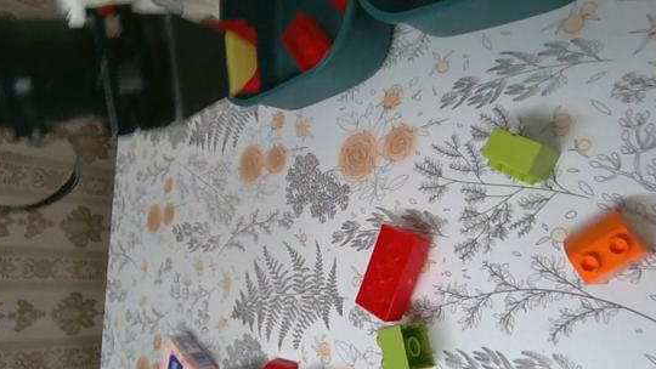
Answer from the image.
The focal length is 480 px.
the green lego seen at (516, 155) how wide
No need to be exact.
Roughly 0.02 m
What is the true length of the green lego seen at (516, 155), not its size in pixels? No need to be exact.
Roughly 0.04 m
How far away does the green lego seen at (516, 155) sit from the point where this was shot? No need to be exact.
Roughly 0.27 m
